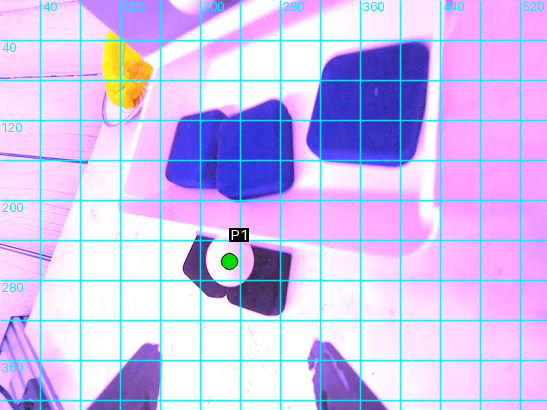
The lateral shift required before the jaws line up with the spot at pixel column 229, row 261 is 0.2 inches left.
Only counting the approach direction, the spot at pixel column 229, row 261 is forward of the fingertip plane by 2.3 inches.
